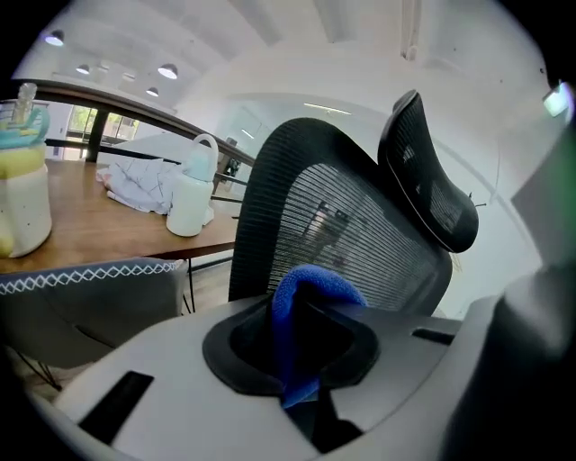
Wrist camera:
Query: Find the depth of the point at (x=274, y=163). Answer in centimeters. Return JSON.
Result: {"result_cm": 10.7}
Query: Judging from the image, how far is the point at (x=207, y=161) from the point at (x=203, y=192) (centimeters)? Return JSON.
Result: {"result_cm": 6.3}
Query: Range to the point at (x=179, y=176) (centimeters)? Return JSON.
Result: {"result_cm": 22.1}
